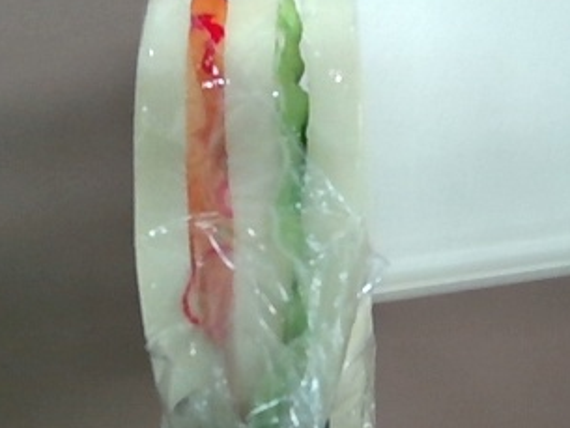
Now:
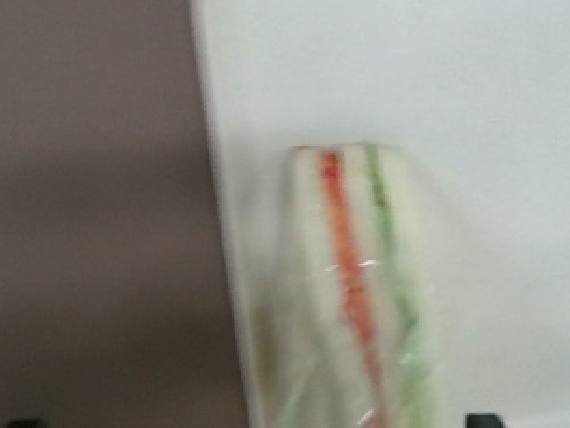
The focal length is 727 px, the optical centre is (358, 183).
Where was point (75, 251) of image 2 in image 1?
[39, 52]
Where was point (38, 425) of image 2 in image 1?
on the gripper
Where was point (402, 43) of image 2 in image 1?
out of view
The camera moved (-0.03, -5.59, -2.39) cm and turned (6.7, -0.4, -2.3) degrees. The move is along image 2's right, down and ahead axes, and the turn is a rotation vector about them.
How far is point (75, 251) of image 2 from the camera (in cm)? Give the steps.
In image 1: (39, 52)
Lens distortion: small
Corrected for the turn = (39, 52) rotated by (-6.7, 0.4, 2.3) degrees = (53, 126)
Parallax in y = 126 − 251 = -125 px
Pixels from centre = 126 − 183 = -57 px
Depth = (focal length × move down − pixels from centre × move ahead) / parallax = (727 × (-5.59) − (-57) × (-2.39)) / (-125) = (-4063.93 − 136.23) / (-125) = -4200.16 / (-125) = 33.6 cm
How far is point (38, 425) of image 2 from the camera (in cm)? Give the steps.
In image 1: it moves with the camera, so can't triangulate
Estimated depth ≈ 14.2 cm
